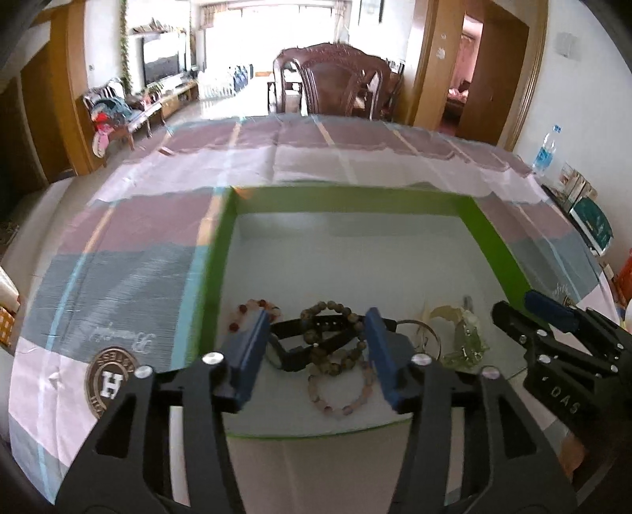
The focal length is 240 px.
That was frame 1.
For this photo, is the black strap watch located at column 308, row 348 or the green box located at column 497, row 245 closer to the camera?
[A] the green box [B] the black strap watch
B
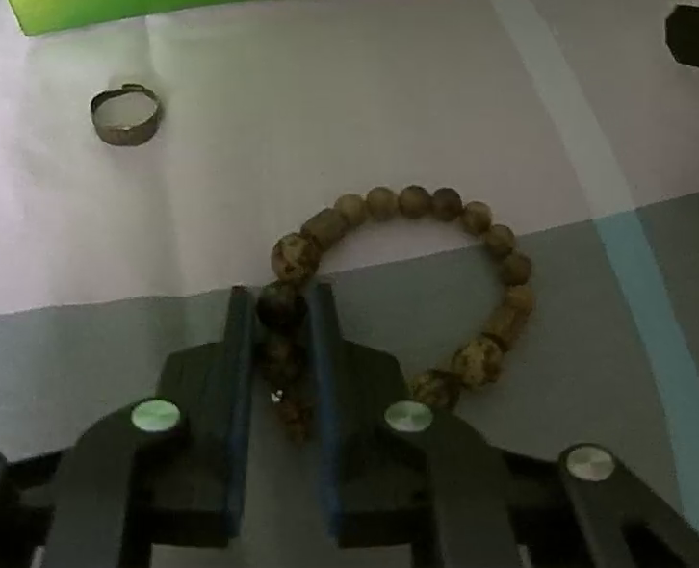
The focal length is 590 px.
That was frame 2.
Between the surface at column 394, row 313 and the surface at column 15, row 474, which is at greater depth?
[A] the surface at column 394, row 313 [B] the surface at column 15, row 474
A
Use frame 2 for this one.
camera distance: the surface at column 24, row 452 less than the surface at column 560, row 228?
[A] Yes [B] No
A
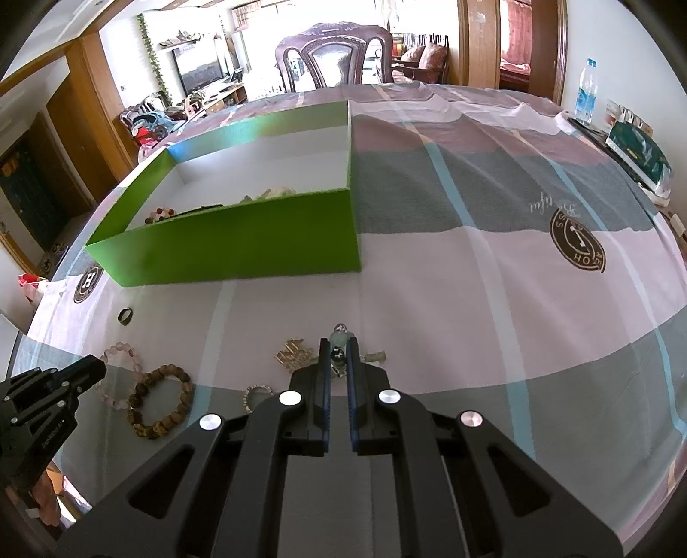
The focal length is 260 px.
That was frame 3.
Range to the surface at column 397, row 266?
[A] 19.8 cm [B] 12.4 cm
A
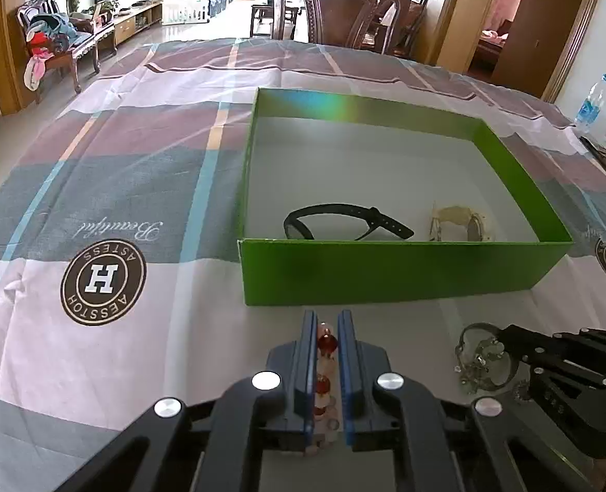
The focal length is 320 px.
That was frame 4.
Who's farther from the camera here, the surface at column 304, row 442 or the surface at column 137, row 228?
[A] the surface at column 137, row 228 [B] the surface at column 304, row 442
A
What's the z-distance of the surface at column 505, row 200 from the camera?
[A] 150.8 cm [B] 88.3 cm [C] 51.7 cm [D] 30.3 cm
D
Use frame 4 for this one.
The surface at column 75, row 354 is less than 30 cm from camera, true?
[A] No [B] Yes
B
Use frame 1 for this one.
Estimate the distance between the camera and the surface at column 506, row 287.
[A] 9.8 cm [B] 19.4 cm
B
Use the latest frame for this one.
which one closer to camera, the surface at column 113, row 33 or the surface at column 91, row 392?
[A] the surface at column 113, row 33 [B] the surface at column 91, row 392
B
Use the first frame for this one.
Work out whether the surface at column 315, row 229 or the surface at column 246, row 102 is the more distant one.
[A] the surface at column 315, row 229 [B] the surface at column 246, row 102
B
